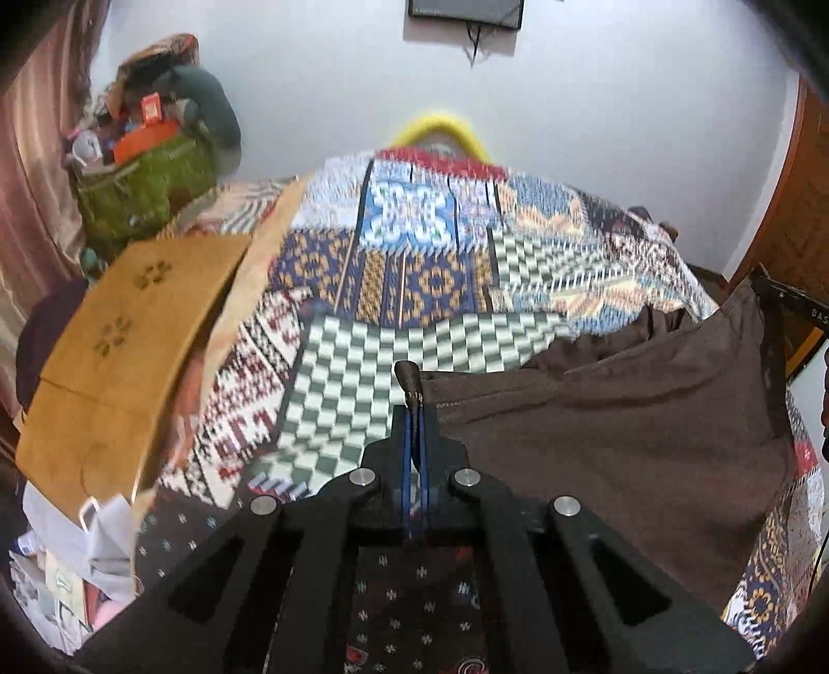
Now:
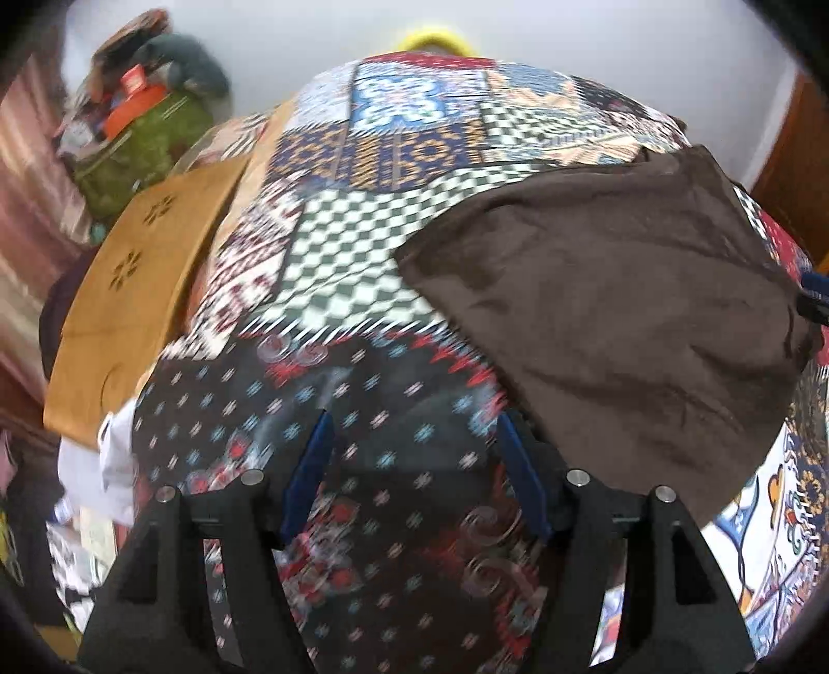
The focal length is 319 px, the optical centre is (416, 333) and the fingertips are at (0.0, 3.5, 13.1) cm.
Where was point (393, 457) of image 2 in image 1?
[399, 623]
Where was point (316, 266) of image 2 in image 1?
[318, 410]
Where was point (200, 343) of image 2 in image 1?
[205, 486]
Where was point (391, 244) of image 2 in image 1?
[394, 398]
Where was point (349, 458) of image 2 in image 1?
[361, 619]
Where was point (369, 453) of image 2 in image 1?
[380, 618]
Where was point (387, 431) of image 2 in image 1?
[397, 602]
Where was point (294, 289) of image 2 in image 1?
[296, 434]
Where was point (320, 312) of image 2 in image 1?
[325, 476]
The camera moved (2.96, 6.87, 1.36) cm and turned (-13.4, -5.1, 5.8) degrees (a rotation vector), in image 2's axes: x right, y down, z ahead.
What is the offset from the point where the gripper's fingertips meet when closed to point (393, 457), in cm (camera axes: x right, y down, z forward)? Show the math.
In image 1: (399, 623)
Lens distortion: too large to triangulate
Depth ≈ 14.2 cm
Right of the camera ≈ -1.1 cm
Down from the camera ≈ 5.8 cm
From the fingertips = (right, down, depth) - fingertips = (-1.1, 5.8, 14.2) - (0.0, 3.5, 13.1) = (-1.1, 2.3, 1.1) cm
If I closed now, would that point be between the fingertips? no
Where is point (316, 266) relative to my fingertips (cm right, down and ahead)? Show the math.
In image 1: (318, 410)
Lens distortion: too large to triangulate
Depth ≈ 26.4 cm
Right of the camera ≈ -8.7 cm
Down from the camera ≈ -5.9 cm
From the fingertips = (right, down, depth) - fingertips = (-8.7, -5.9, 26.4) - (0.0, 3.5, 13.1) = (-8.7, -9.4, 13.3) cm
If I closed now, would that point be between the fingertips? no
